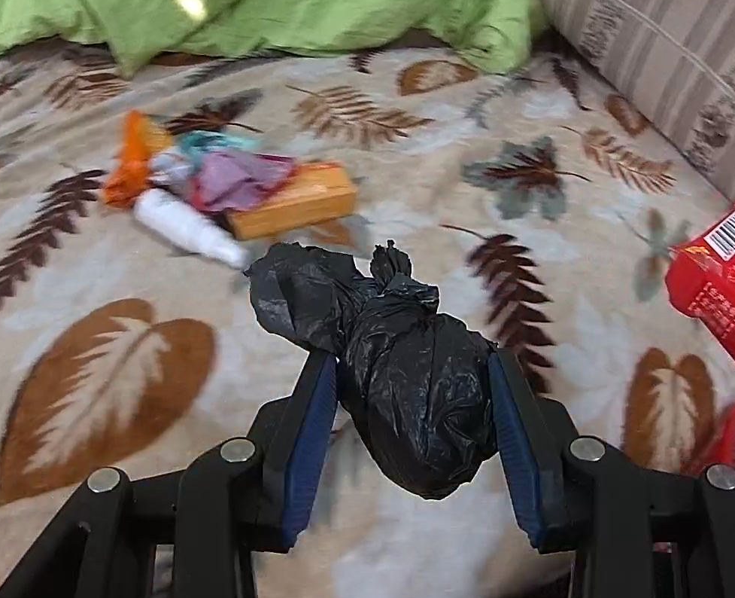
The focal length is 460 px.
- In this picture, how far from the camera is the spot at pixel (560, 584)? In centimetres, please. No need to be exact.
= 22
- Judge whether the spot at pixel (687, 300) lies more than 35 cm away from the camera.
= no
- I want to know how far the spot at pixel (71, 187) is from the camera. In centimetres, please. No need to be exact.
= 35
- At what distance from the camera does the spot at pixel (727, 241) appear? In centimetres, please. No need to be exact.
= 17
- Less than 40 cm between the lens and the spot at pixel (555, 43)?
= no
